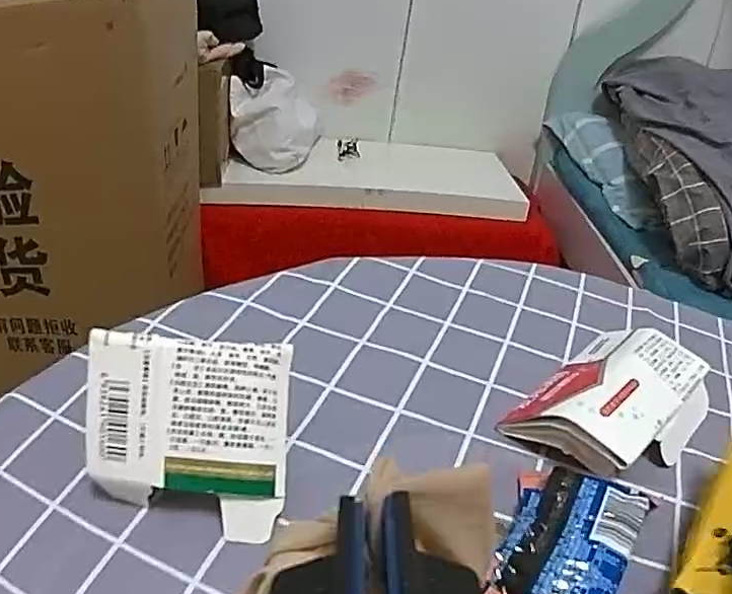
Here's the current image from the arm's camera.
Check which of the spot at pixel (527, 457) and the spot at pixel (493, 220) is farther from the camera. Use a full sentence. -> Out of the spot at pixel (527, 457) and the spot at pixel (493, 220), the one further from the camera is the spot at pixel (493, 220).
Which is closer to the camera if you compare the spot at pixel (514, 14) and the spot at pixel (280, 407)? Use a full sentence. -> Comparing how far the spot at pixel (514, 14) and the spot at pixel (280, 407) are from the camera, the nearer is the spot at pixel (280, 407).
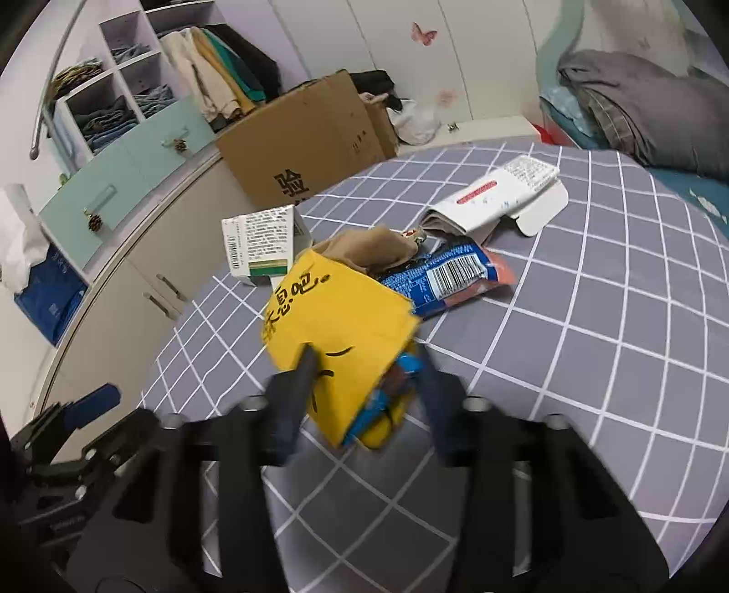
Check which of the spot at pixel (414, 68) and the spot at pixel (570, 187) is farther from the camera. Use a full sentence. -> Out of the spot at pixel (414, 68) and the spot at pixel (570, 187), the one further from the camera is the spot at pixel (414, 68).
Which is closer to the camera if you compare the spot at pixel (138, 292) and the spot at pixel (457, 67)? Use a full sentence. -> Comparing how far the spot at pixel (138, 292) and the spot at pixel (457, 67) are from the camera, the nearer is the spot at pixel (138, 292).
